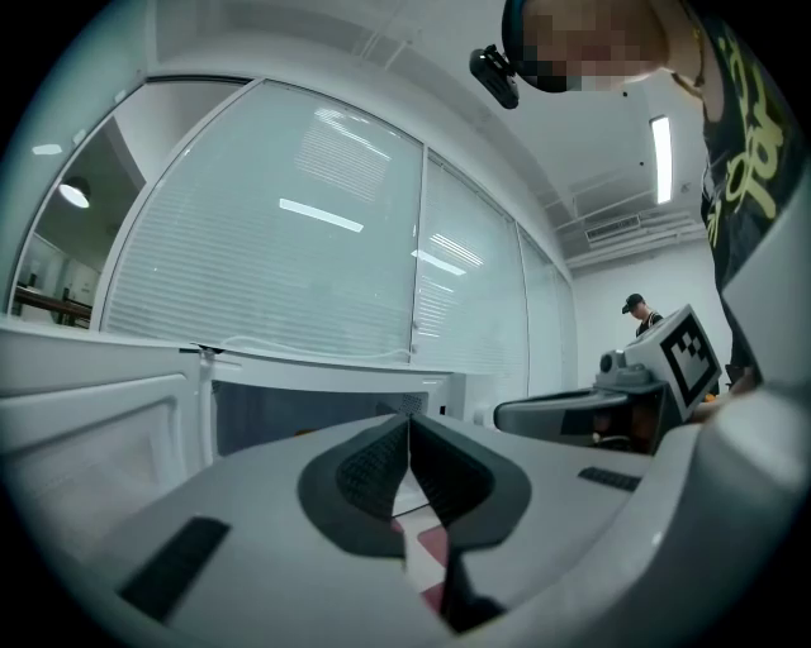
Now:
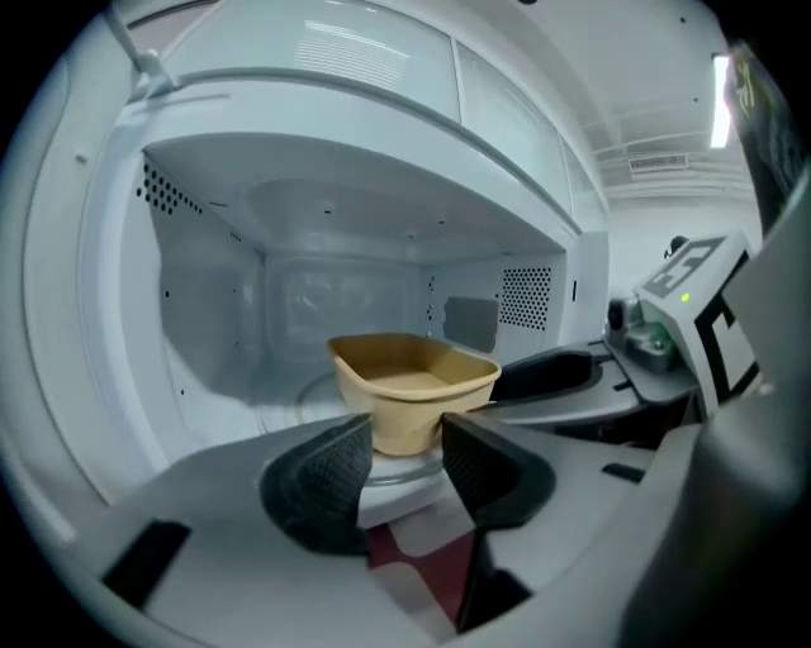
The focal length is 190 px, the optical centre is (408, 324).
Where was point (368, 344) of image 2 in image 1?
hidden
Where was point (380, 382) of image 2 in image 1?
hidden
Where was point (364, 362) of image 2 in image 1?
hidden
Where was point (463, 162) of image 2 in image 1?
[336, 380]
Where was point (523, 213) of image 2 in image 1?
[378, 389]
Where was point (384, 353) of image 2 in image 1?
hidden
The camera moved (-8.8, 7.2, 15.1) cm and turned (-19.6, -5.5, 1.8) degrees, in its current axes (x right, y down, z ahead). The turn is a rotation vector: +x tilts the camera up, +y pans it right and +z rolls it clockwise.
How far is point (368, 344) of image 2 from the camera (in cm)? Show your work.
Match in image 1: hidden, so can't triangulate
Estimated depth ≈ 19.1 cm
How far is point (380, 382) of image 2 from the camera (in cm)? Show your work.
Match in image 1: hidden, so can't triangulate
Estimated depth ≈ 16.5 cm
